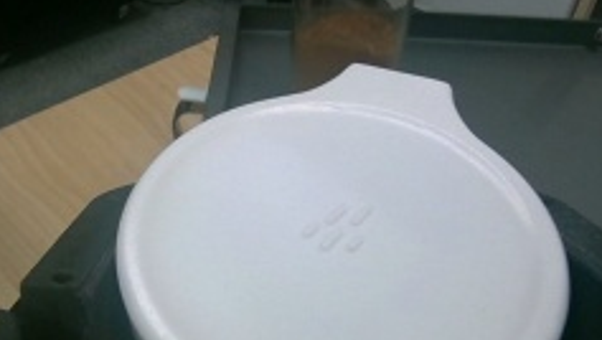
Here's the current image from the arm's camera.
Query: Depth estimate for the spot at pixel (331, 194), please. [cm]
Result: 8.3
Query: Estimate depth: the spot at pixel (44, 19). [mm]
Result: 1572
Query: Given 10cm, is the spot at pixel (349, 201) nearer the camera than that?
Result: Yes.
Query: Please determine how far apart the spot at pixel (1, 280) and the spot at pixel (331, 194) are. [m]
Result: 0.339
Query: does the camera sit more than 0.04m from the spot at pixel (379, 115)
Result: Yes.
